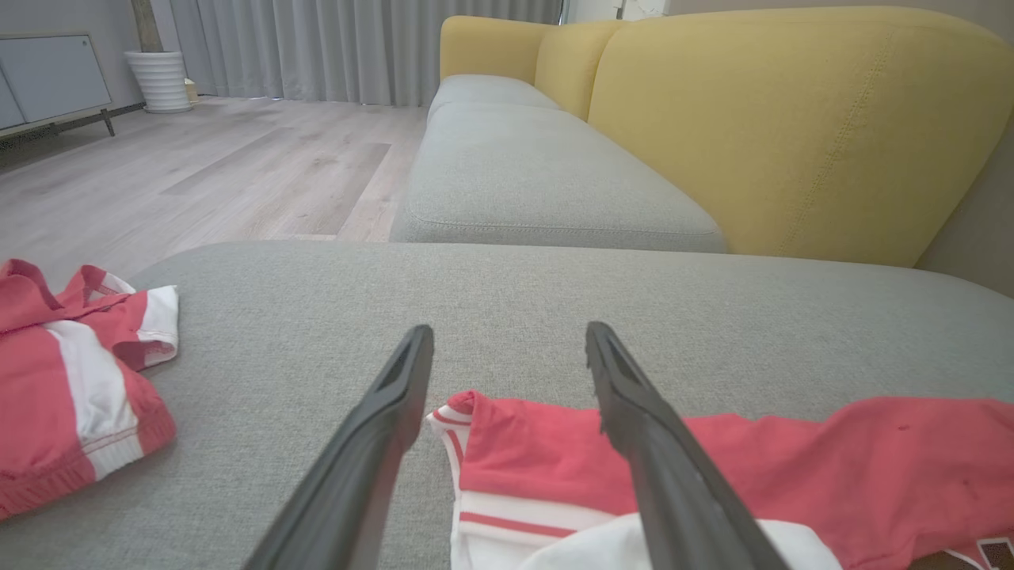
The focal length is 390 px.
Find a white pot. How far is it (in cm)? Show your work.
Position in the image: (156, 68)
Edges: (139, 84), (183, 76)
Apparent size = sqrt((183 - 139)**2 + (84 - 76)**2) = 45 px
True size ~ 28.2 cm
Distance = focal length * true size / apparent size = 390 * 28.2 / 45 = 244.4 cm
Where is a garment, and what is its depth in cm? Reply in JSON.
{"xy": [85, 420], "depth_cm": 16.6}
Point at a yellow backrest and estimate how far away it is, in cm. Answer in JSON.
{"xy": [814, 115], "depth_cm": 54.0}
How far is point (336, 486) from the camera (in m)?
0.062
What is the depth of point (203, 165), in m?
1.696
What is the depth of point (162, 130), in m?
2.143
